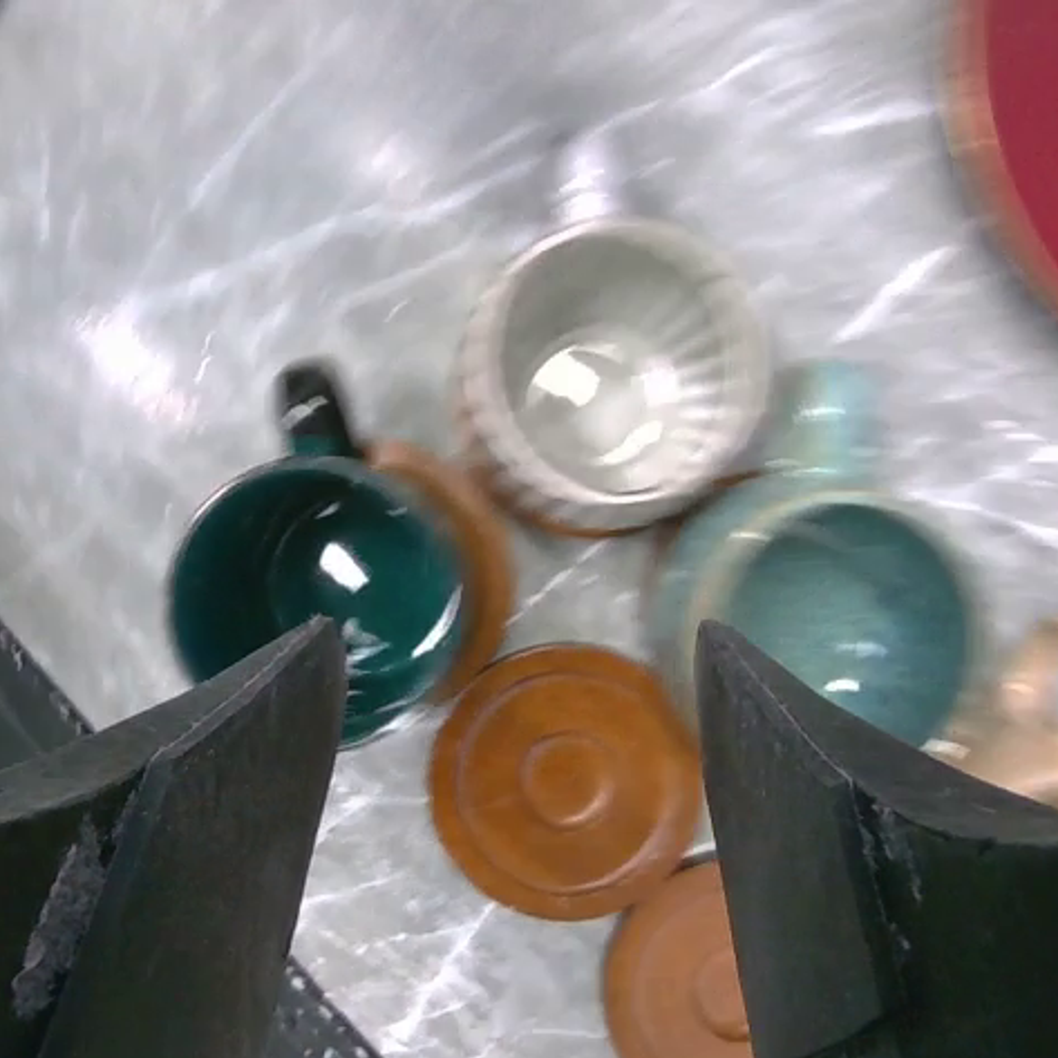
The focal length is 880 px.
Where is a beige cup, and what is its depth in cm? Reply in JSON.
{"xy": [1032, 743], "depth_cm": 27.9}
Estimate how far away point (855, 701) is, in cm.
31.6
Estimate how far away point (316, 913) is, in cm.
35.9
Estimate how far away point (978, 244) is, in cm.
35.5
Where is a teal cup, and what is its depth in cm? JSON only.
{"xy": [804, 558], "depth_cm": 29.9}
